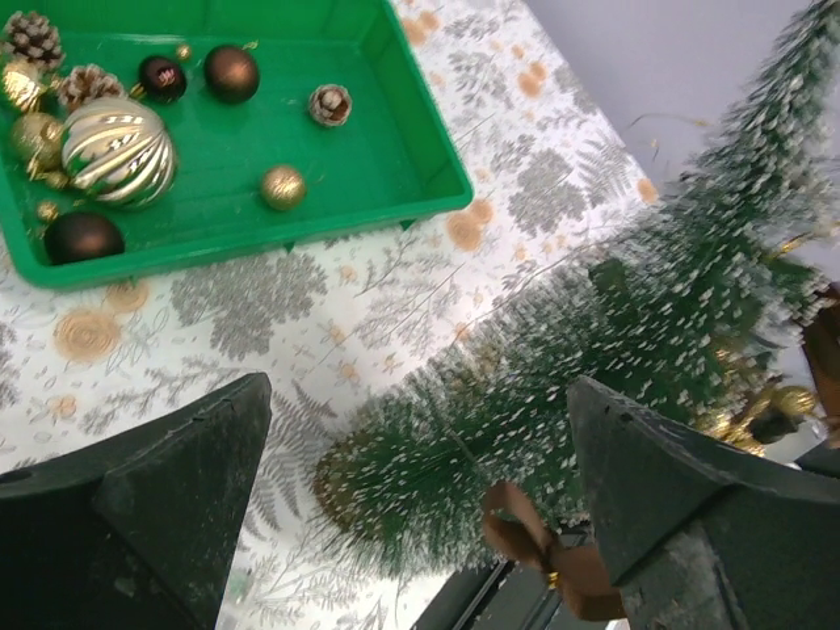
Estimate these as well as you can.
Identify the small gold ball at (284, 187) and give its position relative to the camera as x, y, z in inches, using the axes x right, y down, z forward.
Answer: -4.6, -4.5, 17.1
